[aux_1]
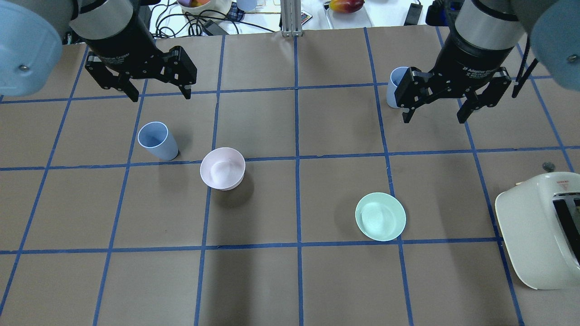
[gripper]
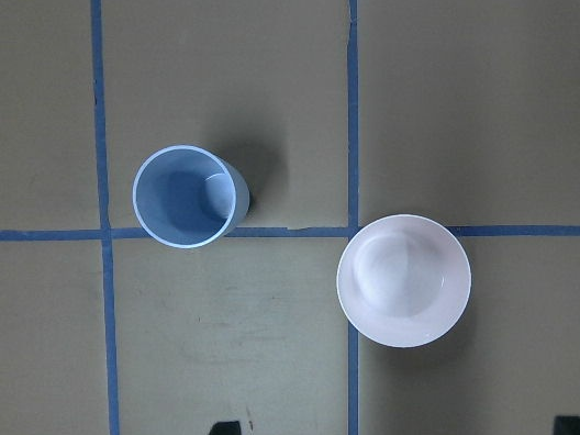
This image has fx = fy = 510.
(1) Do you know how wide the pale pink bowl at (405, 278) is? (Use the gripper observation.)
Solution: 0.120 m
